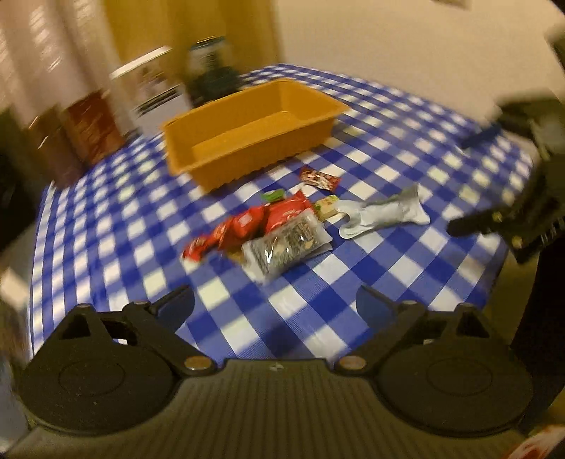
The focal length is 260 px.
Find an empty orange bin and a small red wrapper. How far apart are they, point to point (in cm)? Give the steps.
Empty orange bin: at (226, 166), depth ~ 34.7 cm
Small red wrapper: at (320, 178), depth ~ 33.3 cm
Gap in the image plane ~ 12.5 cm
Depth gap = 34.7 - 33.3 = 1.4 cm
Total distance = sqrt(gap in the image plane**2 + depth gap**2) = sqrt(12.5**2 + 1.4**2) = 12.6 cm
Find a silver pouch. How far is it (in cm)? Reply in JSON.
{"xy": [385, 212], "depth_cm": 26.6}
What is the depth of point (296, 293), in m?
0.24
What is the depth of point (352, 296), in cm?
23.2
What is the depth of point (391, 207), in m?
0.27
